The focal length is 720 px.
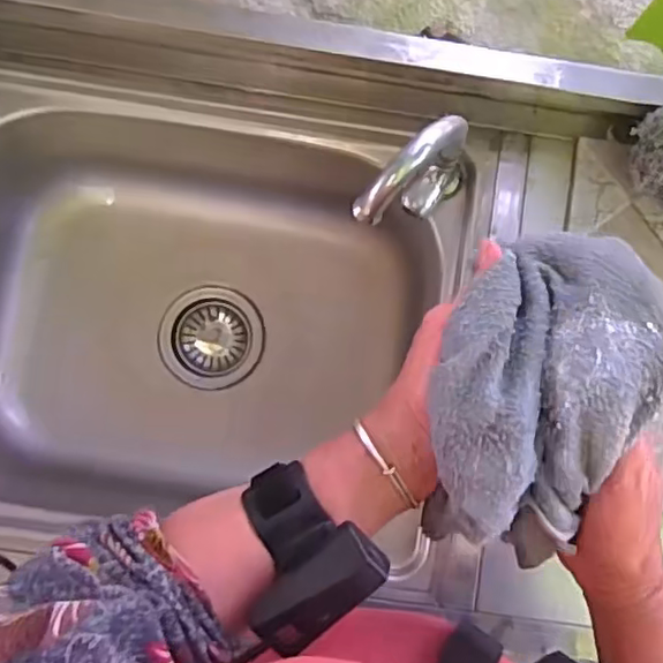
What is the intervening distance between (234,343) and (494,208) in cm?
32.1

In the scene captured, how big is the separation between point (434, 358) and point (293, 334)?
406 millimetres

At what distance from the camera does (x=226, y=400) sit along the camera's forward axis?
75.5 cm

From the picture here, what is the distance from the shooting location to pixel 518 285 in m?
0.373

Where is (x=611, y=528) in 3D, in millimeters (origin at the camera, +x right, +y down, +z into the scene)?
(147, 102, 359)

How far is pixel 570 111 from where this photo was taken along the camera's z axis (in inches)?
23.79

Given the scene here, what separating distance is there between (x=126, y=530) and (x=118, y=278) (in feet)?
1.345

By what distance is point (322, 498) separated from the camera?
1.246 feet

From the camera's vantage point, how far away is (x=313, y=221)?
2.496 feet

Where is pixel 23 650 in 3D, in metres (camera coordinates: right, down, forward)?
(-0.123, 0.130, 0.299)

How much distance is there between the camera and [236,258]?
0.767m

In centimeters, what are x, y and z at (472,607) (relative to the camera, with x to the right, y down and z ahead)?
(11.6, 22.1, 56.3)

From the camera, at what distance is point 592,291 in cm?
35.2

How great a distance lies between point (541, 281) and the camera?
14.67 inches

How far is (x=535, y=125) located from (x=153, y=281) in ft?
1.326

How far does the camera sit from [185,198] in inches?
29.34
